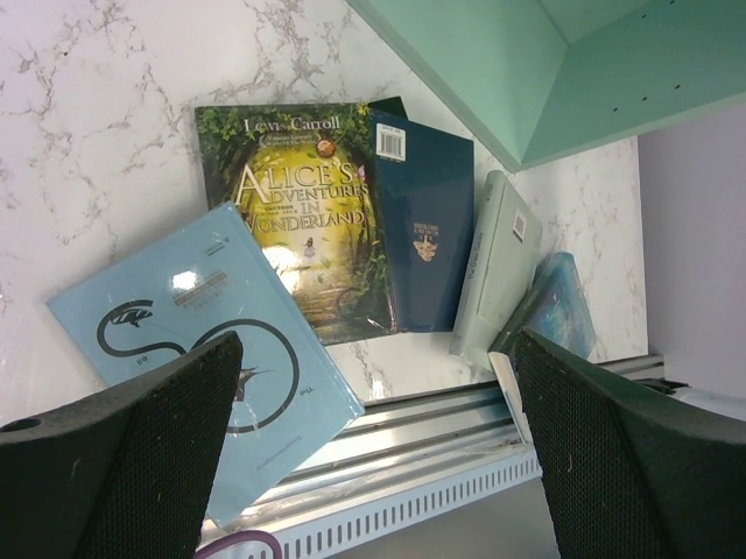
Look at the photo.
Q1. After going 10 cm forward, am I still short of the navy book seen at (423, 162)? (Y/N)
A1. Y

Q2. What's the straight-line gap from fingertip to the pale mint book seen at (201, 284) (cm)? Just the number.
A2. 24.7

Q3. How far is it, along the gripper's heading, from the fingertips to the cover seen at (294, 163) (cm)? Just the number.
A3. 25.4

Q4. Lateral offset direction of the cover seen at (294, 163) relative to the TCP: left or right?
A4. left

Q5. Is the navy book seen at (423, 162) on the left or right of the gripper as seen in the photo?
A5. right

